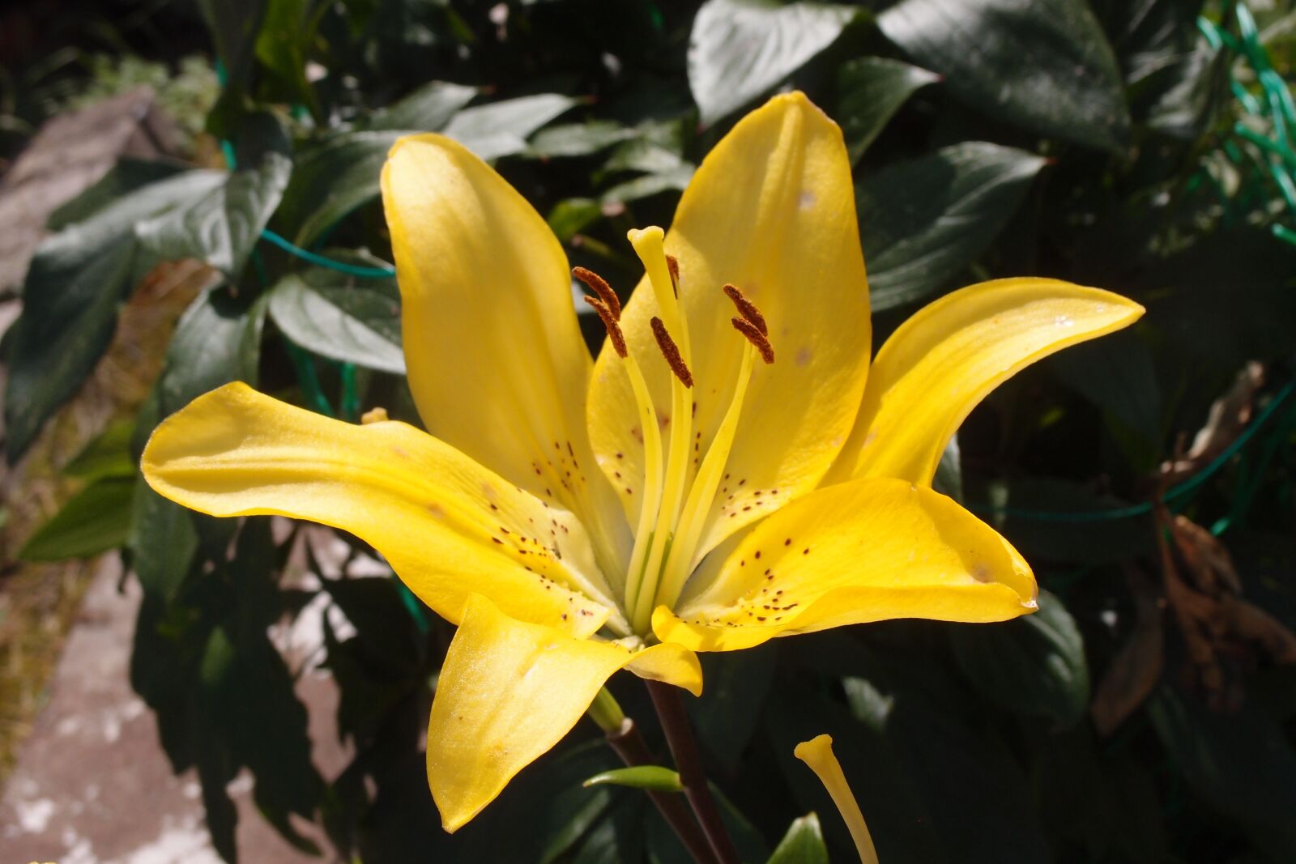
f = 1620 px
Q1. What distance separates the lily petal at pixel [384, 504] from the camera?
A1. Depth: 230mm.

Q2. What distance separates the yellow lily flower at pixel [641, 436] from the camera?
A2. Depth: 268mm.

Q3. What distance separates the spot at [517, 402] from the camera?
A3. Depth: 263mm.

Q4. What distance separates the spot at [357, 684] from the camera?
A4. Depth: 396mm.

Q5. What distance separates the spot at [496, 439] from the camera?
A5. Depth: 262mm.

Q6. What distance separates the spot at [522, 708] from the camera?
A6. Depth: 206mm.

